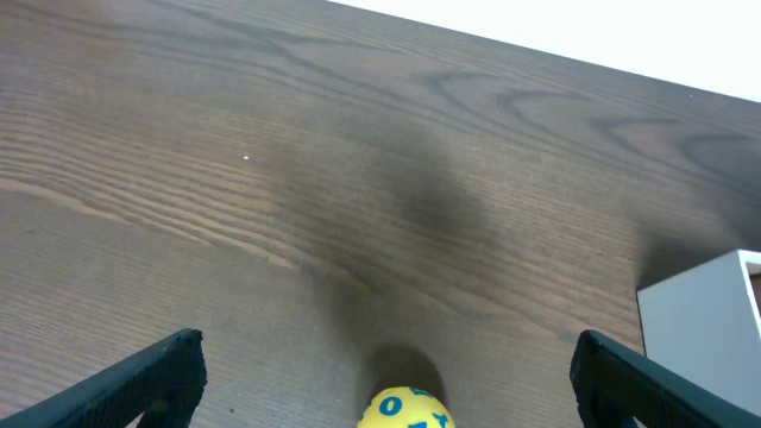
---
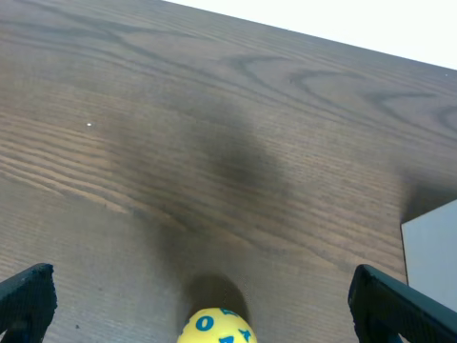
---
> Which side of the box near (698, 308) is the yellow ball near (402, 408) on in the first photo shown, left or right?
left
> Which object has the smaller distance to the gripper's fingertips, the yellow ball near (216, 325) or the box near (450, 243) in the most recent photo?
yellow ball
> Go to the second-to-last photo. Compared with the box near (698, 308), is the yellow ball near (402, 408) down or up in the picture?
down
